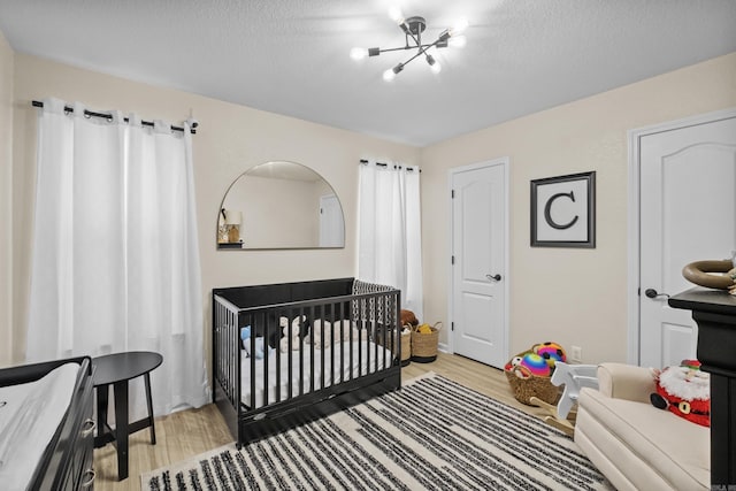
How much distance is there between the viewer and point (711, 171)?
2.23m

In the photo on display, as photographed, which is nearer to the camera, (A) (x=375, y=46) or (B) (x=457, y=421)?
(A) (x=375, y=46)

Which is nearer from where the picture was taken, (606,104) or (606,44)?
(606,44)

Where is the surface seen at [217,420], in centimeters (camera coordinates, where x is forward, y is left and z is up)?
(249, 107, -125)

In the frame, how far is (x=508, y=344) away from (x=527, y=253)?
905mm

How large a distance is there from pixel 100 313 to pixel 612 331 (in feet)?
12.0

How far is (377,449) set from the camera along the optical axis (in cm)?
212

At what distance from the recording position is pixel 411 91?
2.69 metres

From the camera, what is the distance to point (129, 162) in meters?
2.40

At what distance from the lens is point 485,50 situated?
2.09 metres

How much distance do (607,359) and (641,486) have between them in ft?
4.41

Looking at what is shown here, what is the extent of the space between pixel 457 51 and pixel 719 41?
4.89 feet

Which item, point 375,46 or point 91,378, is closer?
point 91,378

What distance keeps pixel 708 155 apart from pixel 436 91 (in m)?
1.83

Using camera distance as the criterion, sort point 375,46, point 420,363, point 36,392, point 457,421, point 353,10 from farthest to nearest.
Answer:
point 420,363
point 457,421
point 375,46
point 353,10
point 36,392

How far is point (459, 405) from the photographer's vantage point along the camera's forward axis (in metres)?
2.69

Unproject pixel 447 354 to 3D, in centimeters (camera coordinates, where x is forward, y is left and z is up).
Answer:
(393, -90, -123)

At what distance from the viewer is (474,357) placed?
3715 millimetres

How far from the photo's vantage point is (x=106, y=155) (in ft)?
7.63

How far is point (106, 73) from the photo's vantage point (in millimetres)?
2354

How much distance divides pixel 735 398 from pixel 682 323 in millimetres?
2319

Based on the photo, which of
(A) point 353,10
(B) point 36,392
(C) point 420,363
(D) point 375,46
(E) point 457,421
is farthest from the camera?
(C) point 420,363

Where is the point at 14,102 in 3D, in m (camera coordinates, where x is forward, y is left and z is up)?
(2.11, 2.14, 0.86)
